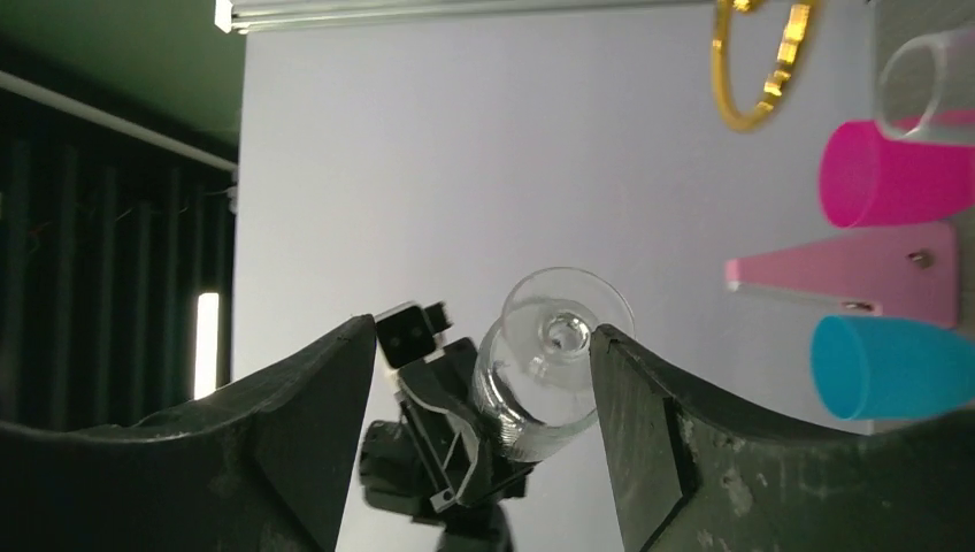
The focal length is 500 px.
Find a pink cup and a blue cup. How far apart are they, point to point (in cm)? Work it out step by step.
Pink cup: pixel (895, 183), depth ≈ 34.2 cm
Blue cup: pixel (891, 362), depth ≈ 34.9 cm
Offset in the image plane ≈ 12.6 cm
Depth offset = 34.9 − 34.2 = 0.7 cm
Straight-line distance = √(offset in the image plane² + depth offset²) = √(12.6² + 0.7²) = 12.6 cm
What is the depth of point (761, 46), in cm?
71.4
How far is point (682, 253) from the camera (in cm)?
72.3
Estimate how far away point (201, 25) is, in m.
1.251
